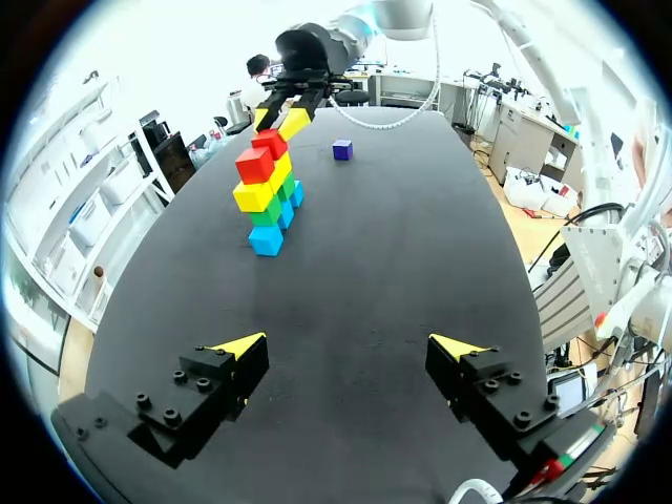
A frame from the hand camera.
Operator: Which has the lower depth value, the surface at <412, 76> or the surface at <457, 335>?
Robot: The surface at <457, 335>.
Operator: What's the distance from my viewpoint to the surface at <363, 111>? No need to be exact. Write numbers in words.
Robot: Twenty-four inches.
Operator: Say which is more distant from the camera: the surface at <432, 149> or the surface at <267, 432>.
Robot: The surface at <432, 149>.
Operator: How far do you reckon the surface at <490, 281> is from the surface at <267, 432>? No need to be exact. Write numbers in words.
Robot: Eleven inches.
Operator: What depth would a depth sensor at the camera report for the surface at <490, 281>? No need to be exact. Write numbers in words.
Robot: Nine inches.
